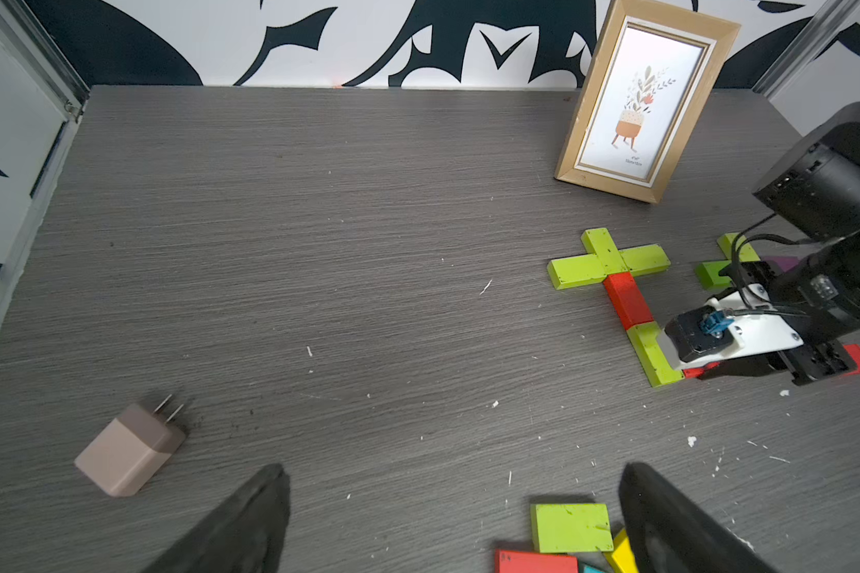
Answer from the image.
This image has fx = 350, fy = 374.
the cross at (606, 257) side relative to gripper (left/right) - Right.
axial distance tip to the cross at (606, 257) - 310 millimeters.
